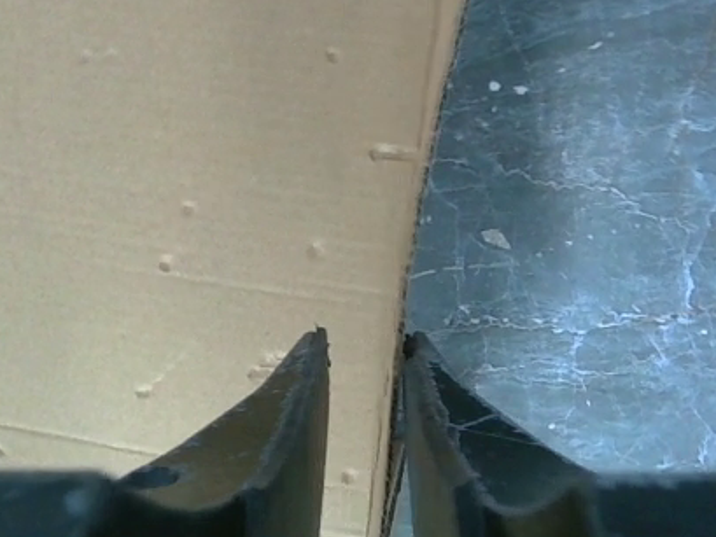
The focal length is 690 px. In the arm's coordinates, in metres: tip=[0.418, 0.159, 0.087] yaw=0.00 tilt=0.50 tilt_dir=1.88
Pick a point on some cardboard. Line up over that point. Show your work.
Cardboard: pixel (130, 86)
Where the gripper would land: (397, 249)
Error right in the picture ≈ -0.076 m
Error up in the picture ≈ 0.045 m
Picture right, in the arm's axes = (cos(yaw), sin(yaw)) = (cos(0.00), sin(0.00)) = (1.000, 0.000)
Picture up, in the arm's axes = (-sin(yaw), cos(yaw)) = (0.000, 1.000)
Move = error right · picture right + error up · picture up = -0.076 · (1.000, 0.000) + 0.045 · (0.000, 1.000) = (-0.076, 0.045) m
Goal = tip + move = (0.418, 0.159) + (-0.076, 0.045) = (0.342, 0.204) m
Distance to move = √((-0.076)² + 0.045²) = 0.088 m
Lined up before the move (within 0.02 m)? 0.088 ≥ 0.02, so no
